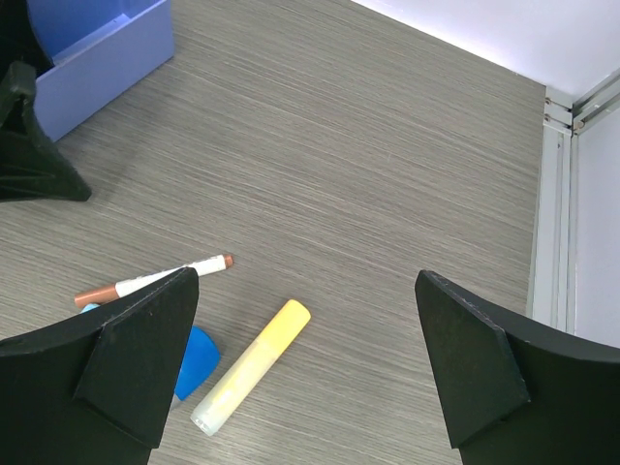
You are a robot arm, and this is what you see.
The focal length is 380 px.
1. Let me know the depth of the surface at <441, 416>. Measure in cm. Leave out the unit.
32.0
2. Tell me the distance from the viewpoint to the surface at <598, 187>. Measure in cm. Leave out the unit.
46.1
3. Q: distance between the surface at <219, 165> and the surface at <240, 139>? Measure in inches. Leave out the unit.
1.4
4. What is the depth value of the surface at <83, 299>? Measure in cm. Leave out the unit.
28.8
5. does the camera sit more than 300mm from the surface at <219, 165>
Yes
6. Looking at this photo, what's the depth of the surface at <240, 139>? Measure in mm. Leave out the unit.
374
